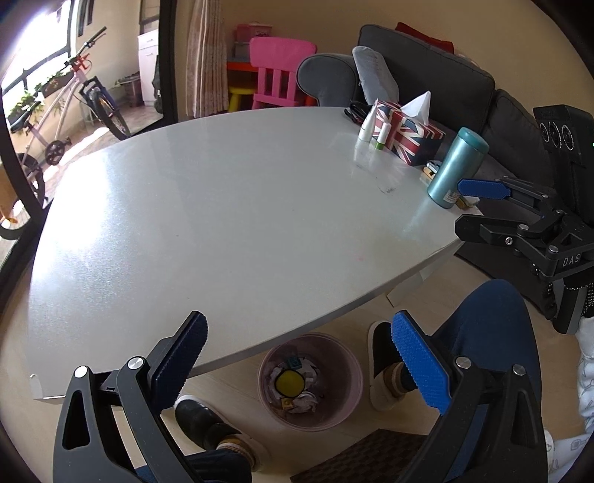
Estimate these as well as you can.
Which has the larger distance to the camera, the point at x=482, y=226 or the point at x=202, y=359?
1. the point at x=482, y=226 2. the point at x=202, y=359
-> 2
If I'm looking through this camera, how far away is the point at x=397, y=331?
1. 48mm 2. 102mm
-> 2
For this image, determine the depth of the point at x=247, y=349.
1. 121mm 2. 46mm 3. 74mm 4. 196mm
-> 4
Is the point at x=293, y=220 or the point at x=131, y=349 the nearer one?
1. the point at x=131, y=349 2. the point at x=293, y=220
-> 1
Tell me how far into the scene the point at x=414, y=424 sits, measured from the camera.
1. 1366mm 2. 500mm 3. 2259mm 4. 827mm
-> 2
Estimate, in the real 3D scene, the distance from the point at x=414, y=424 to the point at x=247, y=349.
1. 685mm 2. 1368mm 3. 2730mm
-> 1
